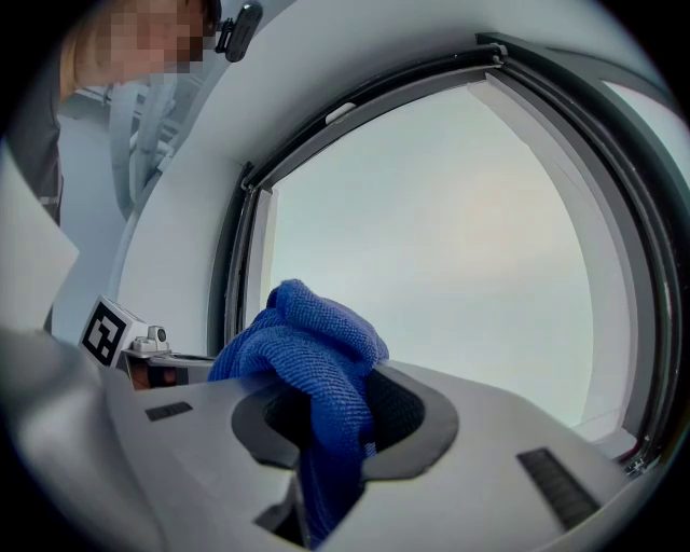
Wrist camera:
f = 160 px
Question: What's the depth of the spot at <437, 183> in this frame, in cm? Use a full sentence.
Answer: Along the camera's viewing axis, the spot at <437, 183> is 23.8 cm out.

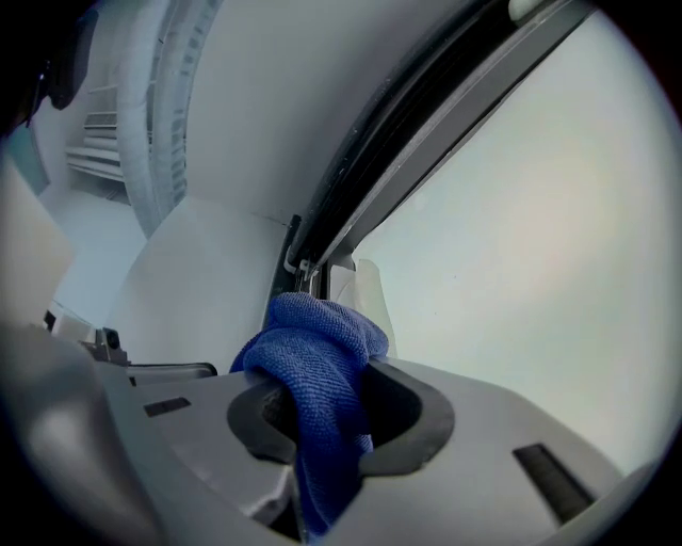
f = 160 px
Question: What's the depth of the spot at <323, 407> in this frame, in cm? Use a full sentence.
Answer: Along the camera's viewing axis, the spot at <323, 407> is 6.5 cm out.

